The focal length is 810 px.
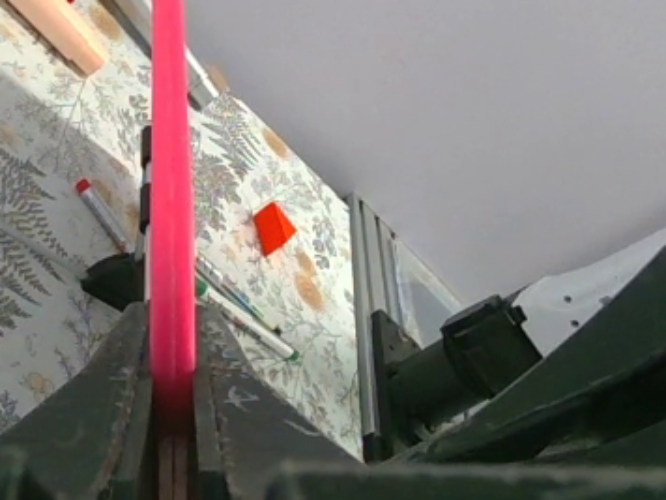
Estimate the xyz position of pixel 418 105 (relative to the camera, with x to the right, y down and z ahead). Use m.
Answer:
(0.091, -0.162, 0.926)

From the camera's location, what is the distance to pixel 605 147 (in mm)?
961

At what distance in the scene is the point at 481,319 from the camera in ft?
2.224

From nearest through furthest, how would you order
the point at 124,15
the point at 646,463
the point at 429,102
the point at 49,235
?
1. the point at 646,463
2. the point at 49,235
3. the point at 124,15
4. the point at 429,102

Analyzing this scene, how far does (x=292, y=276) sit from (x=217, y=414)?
0.625 m

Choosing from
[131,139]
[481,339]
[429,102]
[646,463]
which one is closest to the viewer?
[646,463]

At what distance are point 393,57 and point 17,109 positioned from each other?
478mm

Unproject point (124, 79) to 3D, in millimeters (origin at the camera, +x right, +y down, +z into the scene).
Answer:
(-180, -147, 672)

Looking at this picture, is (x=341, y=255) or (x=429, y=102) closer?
(x=341, y=255)

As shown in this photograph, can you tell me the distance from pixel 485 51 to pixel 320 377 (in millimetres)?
429

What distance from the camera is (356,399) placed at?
26.92 inches

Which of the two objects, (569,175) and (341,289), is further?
(569,175)

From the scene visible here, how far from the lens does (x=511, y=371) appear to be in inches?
26.03

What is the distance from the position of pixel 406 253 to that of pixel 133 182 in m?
0.484

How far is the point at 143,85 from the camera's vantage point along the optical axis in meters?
0.693

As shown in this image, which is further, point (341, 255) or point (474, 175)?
point (474, 175)

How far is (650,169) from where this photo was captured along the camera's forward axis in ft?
3.206

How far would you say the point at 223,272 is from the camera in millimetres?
617

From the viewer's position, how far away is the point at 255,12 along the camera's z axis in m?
0.850

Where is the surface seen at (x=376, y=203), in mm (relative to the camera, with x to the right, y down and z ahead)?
(49, -57, 1001)

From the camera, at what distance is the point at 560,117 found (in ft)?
3.082

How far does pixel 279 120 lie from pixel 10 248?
1.719 feet

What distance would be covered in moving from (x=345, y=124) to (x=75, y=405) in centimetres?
85.8
